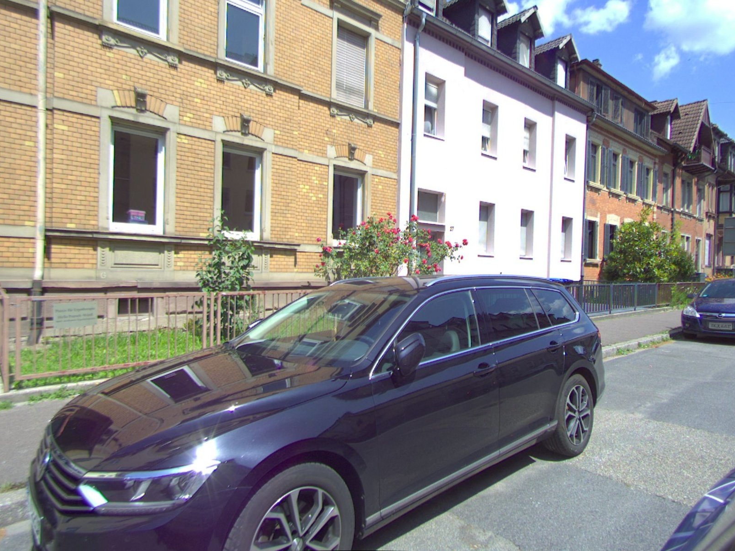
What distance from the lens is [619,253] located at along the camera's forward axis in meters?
19.9

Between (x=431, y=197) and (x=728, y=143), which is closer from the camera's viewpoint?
(x=431, y=197)

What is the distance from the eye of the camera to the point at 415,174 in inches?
481

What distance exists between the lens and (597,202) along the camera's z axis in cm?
2009

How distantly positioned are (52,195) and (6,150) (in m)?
0.84

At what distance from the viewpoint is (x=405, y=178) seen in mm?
12092

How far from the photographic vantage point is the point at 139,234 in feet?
25.4

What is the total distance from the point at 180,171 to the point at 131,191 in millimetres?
5269

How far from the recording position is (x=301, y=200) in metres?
10.2

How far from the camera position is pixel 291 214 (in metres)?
9.85

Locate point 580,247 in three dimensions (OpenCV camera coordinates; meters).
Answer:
(8.59, -1.10, 18.76)

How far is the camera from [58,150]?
701 centimetres

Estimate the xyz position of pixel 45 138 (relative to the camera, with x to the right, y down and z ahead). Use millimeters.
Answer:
(-5028, -2057, 6929)

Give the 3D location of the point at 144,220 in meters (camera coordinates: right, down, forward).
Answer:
(-4.06, -0.97, 8.14)

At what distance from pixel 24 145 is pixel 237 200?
5.34 metres

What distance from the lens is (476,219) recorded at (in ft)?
47.1

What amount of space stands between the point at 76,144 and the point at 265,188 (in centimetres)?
341

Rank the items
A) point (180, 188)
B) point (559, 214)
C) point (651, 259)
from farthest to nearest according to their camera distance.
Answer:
1. point (651, 259)
2. point (559, 214)
3. point (180, 188)

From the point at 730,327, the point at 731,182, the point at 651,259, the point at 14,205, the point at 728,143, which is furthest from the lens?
the point at 728,143

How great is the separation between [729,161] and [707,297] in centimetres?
3189

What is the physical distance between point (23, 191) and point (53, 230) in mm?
710

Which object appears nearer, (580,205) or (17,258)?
(17,258)

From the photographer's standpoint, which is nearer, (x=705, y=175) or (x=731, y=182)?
(x=705, y=175)
